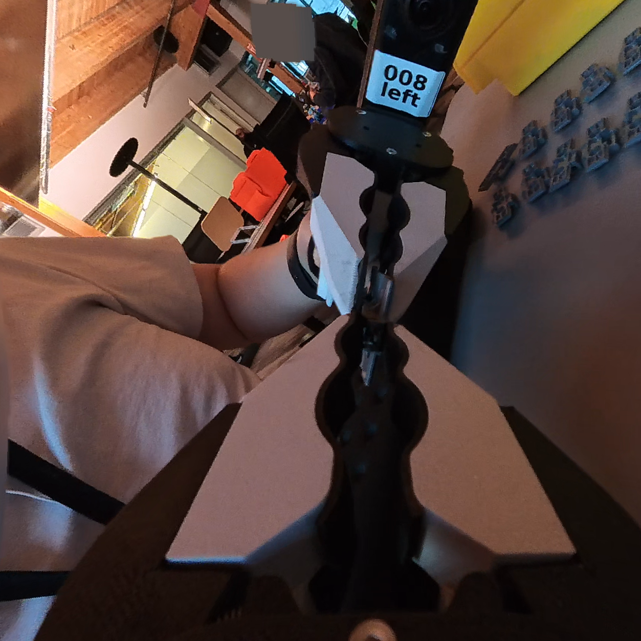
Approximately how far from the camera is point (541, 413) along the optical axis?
5.71 inches

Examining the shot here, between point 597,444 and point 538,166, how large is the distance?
18.4 centimetres

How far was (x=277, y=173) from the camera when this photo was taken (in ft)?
10.016

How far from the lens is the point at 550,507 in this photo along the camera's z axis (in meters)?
0.063

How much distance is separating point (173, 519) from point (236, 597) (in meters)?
0.019

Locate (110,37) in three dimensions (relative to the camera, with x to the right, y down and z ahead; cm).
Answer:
(-229.9, -317.2, 550.6)

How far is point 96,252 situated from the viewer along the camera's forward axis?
1.361 feet

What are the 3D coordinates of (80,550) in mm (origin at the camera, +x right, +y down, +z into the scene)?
(-137, 137, 253)

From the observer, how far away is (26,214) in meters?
4.547

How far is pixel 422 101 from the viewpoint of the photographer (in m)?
0.245

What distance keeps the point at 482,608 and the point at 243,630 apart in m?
0.032

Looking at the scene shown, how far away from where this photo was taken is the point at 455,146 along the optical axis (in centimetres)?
41.6

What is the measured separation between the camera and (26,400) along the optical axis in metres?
0.292

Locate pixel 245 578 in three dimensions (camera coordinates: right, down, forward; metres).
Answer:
(-0.011, 0.039, 0.061)

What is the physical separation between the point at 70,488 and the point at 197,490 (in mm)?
231

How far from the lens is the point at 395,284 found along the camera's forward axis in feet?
0.533
